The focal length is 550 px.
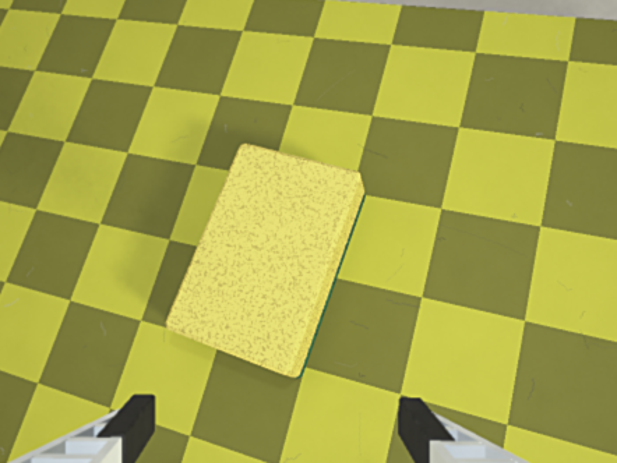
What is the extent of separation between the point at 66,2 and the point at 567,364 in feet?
1.280

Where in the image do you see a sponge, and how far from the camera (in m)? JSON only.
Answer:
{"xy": [270, 258], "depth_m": 0.263}

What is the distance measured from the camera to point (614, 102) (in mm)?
285

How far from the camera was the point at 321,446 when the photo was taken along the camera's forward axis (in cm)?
25.9

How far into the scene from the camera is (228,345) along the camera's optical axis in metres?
0.253

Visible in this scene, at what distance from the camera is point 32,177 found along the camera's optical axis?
343mm

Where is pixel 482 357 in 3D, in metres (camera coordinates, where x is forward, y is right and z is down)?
(0.259, 0.080, 0.059)

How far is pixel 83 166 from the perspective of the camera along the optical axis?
338mm

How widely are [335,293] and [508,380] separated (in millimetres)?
89

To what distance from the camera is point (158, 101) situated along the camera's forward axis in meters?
0.342

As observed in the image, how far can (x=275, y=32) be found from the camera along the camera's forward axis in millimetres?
341

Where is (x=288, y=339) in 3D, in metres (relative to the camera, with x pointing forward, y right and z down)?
(0.249, -0.009, 0.049)

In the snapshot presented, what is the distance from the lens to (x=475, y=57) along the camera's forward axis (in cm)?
30.9
